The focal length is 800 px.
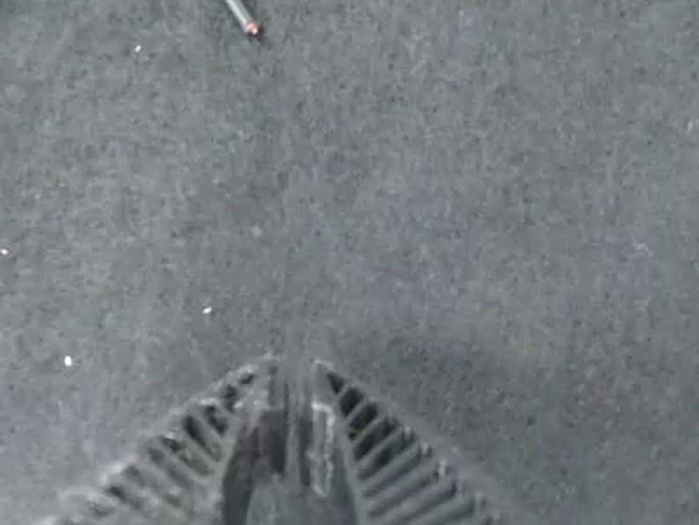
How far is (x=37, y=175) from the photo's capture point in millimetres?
141

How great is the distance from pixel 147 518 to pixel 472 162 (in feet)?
0.263

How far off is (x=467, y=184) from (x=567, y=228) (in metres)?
0.019

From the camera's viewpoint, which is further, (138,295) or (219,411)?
(138,295)

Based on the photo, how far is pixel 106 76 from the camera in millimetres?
142

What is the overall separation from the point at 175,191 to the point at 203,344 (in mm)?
27

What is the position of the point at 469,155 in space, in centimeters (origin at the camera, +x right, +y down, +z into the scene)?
(2.1, -1.9, 13.9)

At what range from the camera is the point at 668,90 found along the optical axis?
0.139 m

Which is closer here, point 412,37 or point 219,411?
point 219,411

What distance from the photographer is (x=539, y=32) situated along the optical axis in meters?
0.140

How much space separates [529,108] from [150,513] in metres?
0.091

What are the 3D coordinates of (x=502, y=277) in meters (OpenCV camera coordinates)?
(0.026, 0.003, 0.137)

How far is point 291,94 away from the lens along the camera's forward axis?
14.1cm

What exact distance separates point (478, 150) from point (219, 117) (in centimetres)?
4.6

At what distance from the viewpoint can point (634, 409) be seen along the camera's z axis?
135mm

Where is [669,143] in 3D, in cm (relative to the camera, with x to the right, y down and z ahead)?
(5.5, -2.0, 13.8)

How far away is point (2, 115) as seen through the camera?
0.142 metres

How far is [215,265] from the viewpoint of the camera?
0.139m

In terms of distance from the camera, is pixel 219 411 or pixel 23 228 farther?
pixel 23 228

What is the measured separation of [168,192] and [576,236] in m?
0.071

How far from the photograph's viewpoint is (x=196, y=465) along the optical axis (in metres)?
0.101
